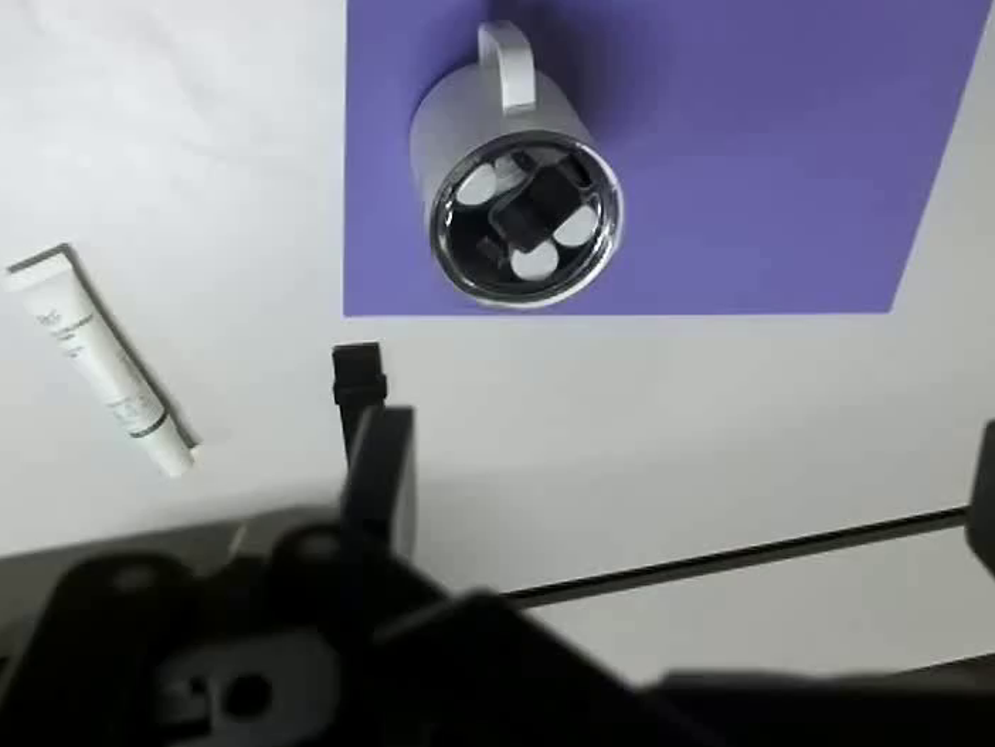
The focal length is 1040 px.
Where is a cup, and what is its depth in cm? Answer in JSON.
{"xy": [520, 193], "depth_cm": 44.2}
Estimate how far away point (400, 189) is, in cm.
53.5
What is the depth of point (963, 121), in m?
0.57
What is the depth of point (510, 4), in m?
0.49
